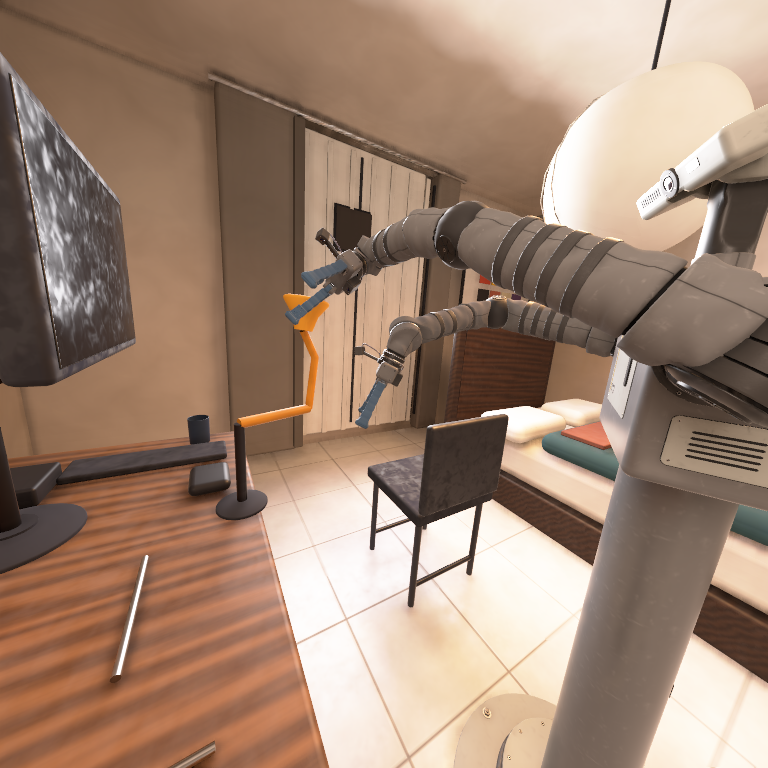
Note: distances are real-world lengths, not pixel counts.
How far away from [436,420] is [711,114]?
10.188 feet

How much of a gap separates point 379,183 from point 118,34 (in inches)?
66.87

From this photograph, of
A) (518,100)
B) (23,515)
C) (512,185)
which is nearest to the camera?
(23,515)

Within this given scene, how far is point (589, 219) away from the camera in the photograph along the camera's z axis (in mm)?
1055

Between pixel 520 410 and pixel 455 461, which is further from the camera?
pixel 520 410

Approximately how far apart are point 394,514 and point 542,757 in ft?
3.913

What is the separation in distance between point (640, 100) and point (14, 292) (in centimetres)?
155.4

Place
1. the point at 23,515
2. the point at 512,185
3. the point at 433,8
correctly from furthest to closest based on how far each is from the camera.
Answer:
the point at 512,185, the point at 433,8, the point at 23,515

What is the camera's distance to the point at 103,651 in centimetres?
41.5

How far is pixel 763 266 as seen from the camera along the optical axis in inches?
88.00

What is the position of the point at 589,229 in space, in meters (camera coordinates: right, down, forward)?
(0.761, -0.572, 1.081)

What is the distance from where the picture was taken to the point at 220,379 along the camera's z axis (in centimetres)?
234.7

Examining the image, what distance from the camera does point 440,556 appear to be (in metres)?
1.579

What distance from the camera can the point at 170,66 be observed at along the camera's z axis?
1.781 metres

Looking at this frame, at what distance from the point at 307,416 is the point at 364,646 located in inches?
70.86

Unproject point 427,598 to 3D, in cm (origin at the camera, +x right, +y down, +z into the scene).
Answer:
(19.9, 98.0, 133.3)

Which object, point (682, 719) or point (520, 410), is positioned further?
point (520, 410)

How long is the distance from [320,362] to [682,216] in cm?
228.7

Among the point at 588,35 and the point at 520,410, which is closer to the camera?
the point at 588,35

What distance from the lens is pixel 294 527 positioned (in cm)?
172.1

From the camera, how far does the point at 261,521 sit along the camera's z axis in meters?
0.696

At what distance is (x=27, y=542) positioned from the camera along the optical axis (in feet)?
1.859

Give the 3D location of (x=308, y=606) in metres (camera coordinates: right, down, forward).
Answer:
(-0.326, 0.960, 1.260)
